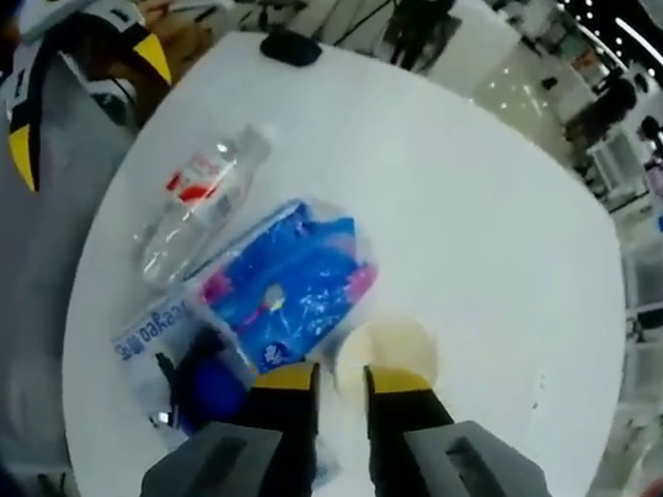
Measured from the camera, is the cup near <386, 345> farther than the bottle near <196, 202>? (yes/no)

No.

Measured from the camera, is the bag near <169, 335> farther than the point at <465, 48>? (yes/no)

No.

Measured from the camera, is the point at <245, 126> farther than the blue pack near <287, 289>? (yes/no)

Yes.

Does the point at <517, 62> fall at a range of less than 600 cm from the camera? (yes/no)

Yes.

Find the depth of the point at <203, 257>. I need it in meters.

0.213 m.

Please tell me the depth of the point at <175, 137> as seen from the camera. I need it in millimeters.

243 mm.

